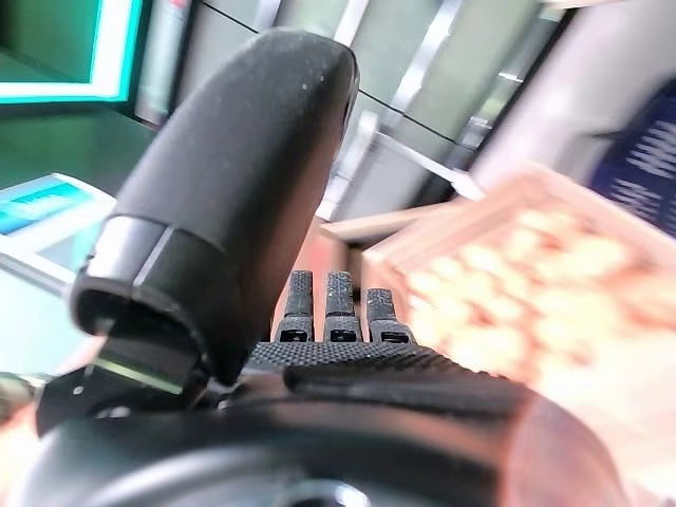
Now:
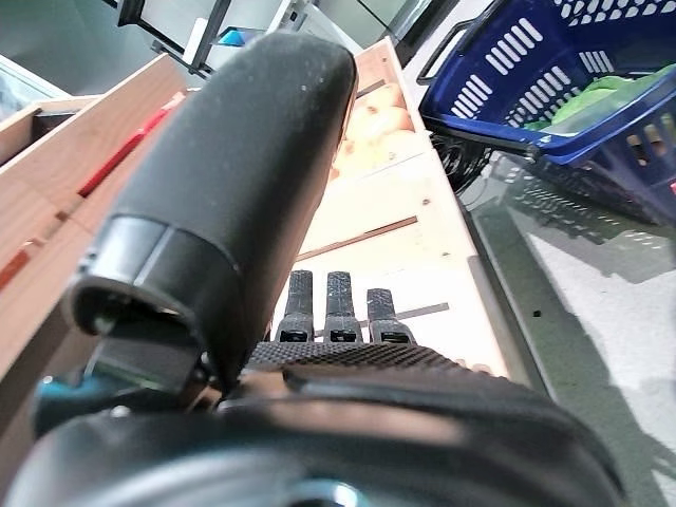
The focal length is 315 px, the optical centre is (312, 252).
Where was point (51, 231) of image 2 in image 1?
hidden
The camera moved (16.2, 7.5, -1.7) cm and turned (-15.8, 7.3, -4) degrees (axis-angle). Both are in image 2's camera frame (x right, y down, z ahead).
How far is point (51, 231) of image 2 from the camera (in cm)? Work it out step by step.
Same point in image 1: hidden, so can't triangulate
Depth by eye ≈ 24.6 cm
